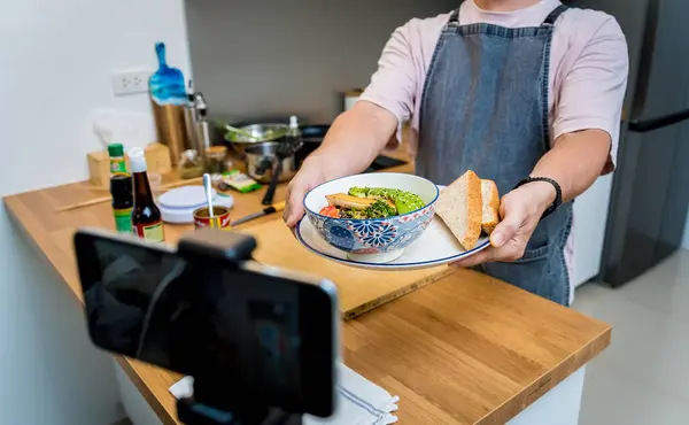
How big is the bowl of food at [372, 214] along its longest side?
~0.19 m

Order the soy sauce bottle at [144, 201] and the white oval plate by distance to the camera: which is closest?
the white oval plate

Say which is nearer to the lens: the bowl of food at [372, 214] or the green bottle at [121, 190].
the bowl of food

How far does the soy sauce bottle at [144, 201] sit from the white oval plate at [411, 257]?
~0.59 m

